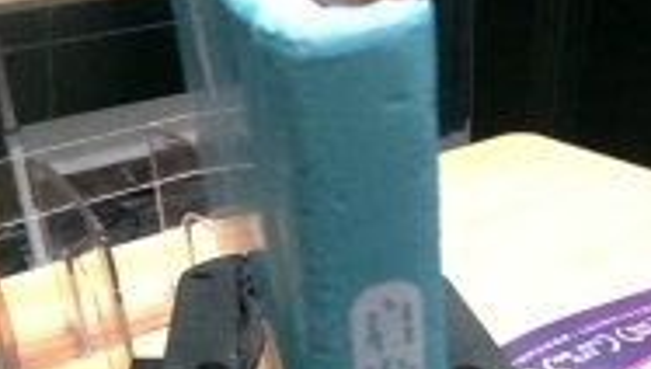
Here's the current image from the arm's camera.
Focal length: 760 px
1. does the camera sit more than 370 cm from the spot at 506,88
No
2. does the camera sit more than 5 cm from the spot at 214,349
Yes
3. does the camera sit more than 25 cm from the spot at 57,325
Yes
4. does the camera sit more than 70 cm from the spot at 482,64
Yes
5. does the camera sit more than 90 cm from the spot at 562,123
Yes
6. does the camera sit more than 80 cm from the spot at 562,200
No
